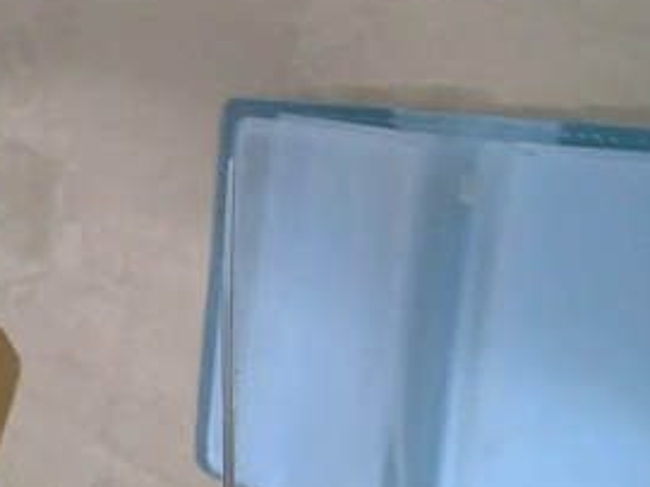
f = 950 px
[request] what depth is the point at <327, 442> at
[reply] about 8.9 inches
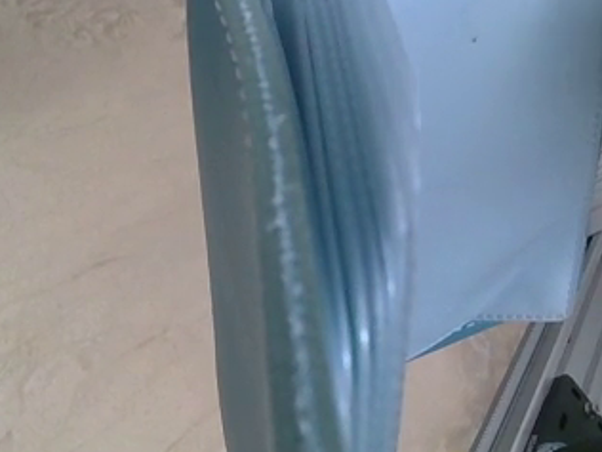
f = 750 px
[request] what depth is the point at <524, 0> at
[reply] about 4.6 inches
